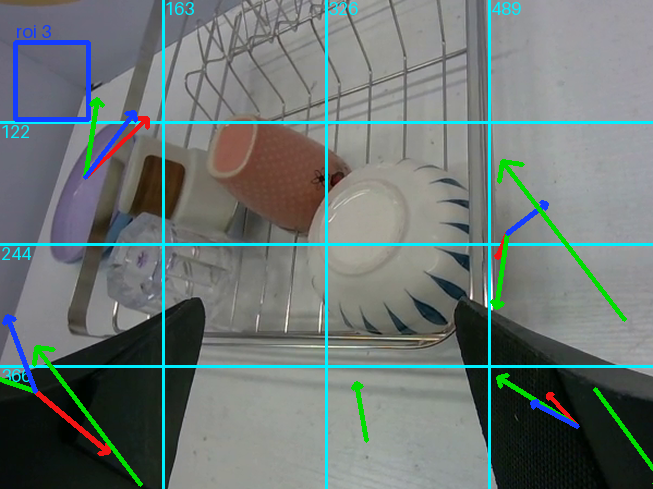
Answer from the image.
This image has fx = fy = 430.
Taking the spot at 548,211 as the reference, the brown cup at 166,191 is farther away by 7.4 centimeters.
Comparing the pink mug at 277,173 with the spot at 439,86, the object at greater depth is the spot at 439,86.
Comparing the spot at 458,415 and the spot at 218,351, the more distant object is the spot at 218,351.
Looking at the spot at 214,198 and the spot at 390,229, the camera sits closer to the spot at 390,229.
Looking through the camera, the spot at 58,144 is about 78.1 centimeters away.
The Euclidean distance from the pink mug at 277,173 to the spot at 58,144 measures 71.0 centimeters.
